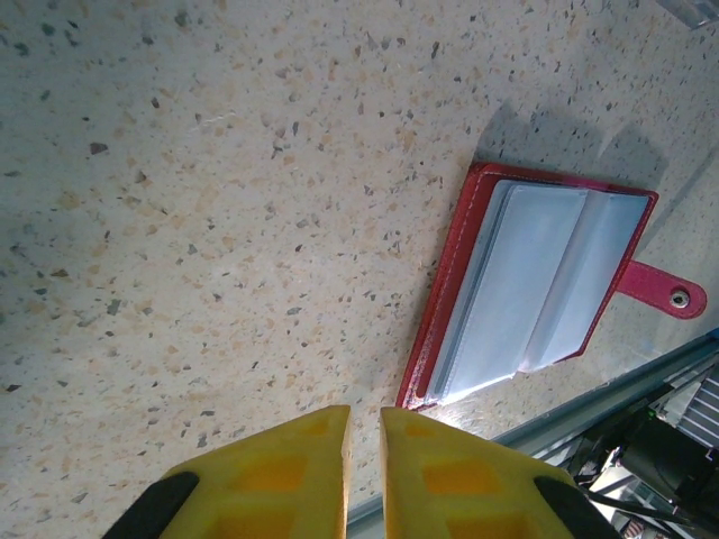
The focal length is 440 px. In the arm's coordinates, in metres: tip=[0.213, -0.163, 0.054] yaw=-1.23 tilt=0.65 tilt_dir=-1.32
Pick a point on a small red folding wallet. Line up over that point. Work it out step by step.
Small red folding wallet: pixel (540, 246)
Going straight down, the gripper lands at: (270, 324)
Gap right in the image ~ 0.114 m
Gap up in the image ~ -0.005 m (as if seen from straight overhead; perspective puts the point's pixel above the landing spot)
Image right, in the arm's axes = (cos(yaw), sin(yaw)) = (cos(-1.23), sin(-1.23)) = (0.334, -0.942)
Image up, in the arm's axes = (-sin(yaw), cos(yaw)) = (0.942, 0.334)
Move = gap right * image right + gap up * image up = 0.114 * (0.334, -0.942) + (-0.005) * (0.942, 0.334) = (0.033, -0.109) m
New position = tip + move = (0.213, -0.163) + (0.033, -0.109) = (0.246, -0.272) m
Distance to move = sqrt(0.033**2 + (-0.109)**2) = 0.114 m
Lined up to begin with (within 0.02 m)? 0.114 >= 0.02, so no
